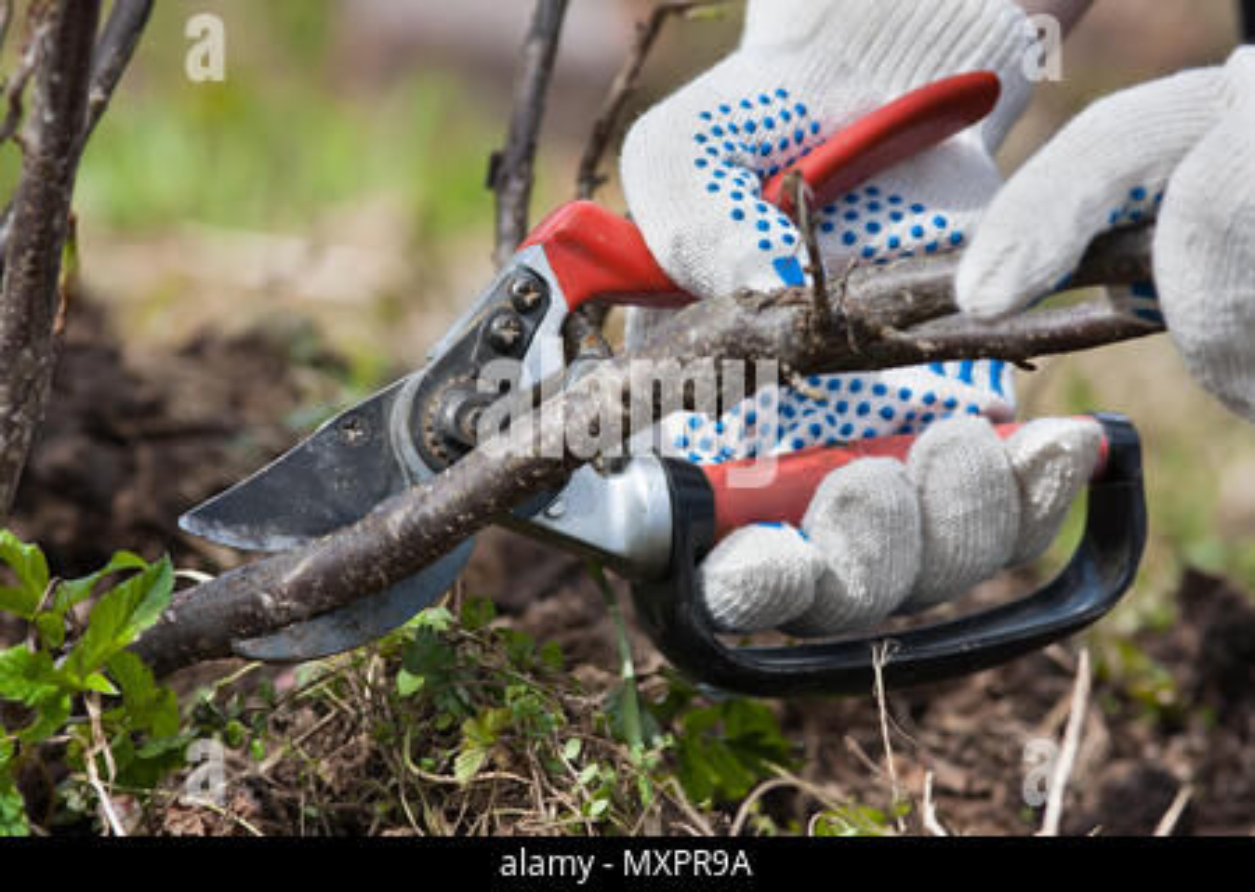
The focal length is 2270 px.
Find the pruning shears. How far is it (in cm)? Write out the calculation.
Location: (651, 491)
Edges: (182, 517), (1136, 466)
Size in pixels = sqrt((1136 - 182)^2 + (517 - 466)^2) = 955 px
Actual size: about 21.1 cm
Depth = focal length * actual size / size in pixels = 2270 * 21.1 / 955 = 50.2 cm
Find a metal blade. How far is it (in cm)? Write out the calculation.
Location: (316, 480)
Edges: (210, 539), (422, 374)
Size in pixels = sqrt((422 - 210)^2 + (539 - 374)^2) = 269 px
Actual size: about 5.9 cm
Depth = focal length * actual size / size in pixels = 2270 * 5.9 / 269 = 49.8 cm
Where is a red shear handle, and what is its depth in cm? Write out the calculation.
Location: (826, 168)
Edges: (559, 280), (999, 90)
Size in pixels = sqrt((999 - 559)^2 + (280 - 90)^2) = 479 px
Actual size: about 11.0 cm
Depth = focal length * actual size / size in pixels = 2270 * 11.0 / 479 = 52.1 cm
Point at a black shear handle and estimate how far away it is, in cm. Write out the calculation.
Location: (918, 645)
Edges: (656, 639), (1136, 561)
Size in pixels = sqrt((1136 - 656)^2 + (639 - 561)^2) = 486 px
Actual size: about 11.3 cm
Depth = focal length * actual size / size in pixels = 2270 * 11.3 / 486 = 52.8 cm
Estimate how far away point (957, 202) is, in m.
0.548
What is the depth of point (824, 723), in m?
0.675
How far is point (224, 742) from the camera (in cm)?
52.0
